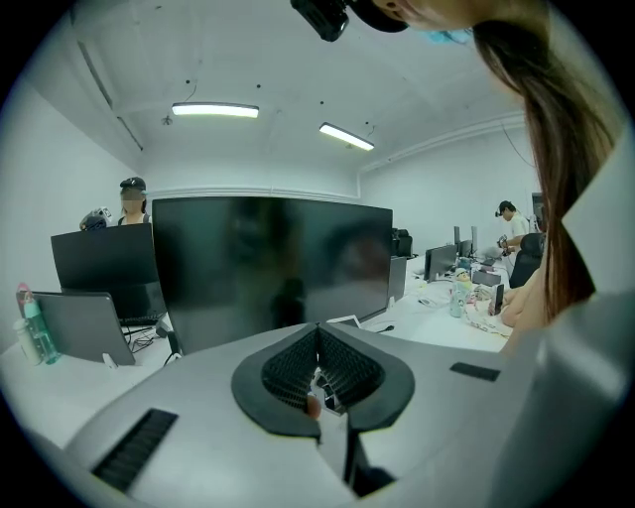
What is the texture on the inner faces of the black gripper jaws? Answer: A fine, bumpy grid
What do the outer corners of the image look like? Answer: Black, with a curved fisheye edge
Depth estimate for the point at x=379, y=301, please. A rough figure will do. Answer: About 47 centimetres from the camera.
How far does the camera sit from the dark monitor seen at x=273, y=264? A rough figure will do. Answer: I'd estimate 30 centimetres.
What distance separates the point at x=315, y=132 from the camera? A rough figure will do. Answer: 262 centimetres from the camera.
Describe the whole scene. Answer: This is a wide-angle view of a white-walled office with monitors, bottles and other items on white desks. A black gripper is in the foreground, and a person with long dark hair leans in on the right. Other people wearing dark headgear are in the background, under ceiling lights.
